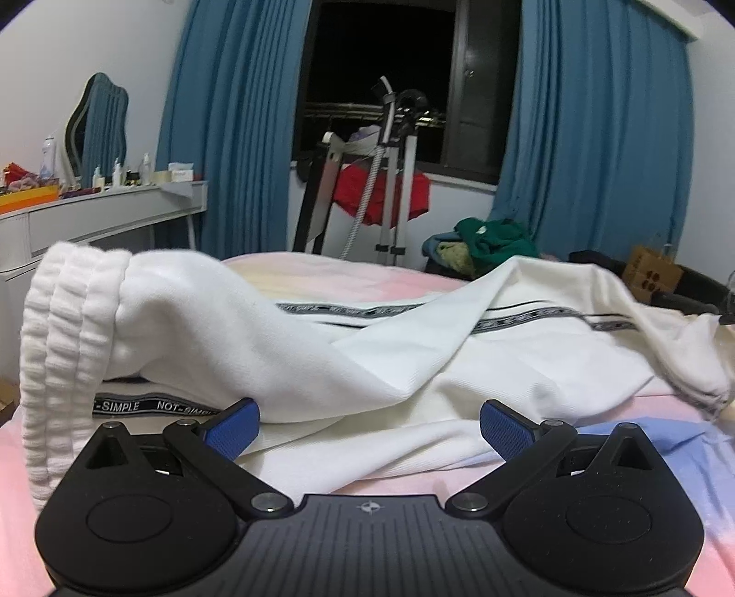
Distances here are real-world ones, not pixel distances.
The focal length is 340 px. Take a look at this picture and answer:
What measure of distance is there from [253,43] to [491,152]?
160.9cm

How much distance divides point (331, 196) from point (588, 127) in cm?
149.3

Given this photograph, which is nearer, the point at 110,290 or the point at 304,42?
the point at 110,290

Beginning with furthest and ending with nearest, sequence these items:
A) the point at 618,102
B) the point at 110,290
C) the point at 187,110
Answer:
the point at 187,110 > the point at 618,102 > the point at 110,290

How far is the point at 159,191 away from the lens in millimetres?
1261

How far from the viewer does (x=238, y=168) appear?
1724mm

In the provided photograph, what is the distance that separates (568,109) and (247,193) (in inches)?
74.75

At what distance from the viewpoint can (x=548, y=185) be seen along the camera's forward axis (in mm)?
1569

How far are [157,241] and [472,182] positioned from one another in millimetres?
1932

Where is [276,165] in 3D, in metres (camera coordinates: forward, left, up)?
(1.730, 0.547, 0.867)

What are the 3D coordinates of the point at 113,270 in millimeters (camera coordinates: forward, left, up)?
(105, 103, 19)

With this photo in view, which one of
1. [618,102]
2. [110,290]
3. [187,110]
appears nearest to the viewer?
[110,290]

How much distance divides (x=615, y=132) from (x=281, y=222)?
2027mm

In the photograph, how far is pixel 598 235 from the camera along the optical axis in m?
1.617

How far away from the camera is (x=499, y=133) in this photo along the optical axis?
1715mm

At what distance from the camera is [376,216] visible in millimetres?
1445

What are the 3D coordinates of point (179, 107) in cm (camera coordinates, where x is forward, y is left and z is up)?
(159.0, 122.8, 134.2)

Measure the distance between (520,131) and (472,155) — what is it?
0.382m

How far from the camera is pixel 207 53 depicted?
4.803 feet

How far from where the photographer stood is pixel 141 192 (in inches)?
44.90

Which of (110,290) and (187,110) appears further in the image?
(187,110)

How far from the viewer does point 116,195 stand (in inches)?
38.78
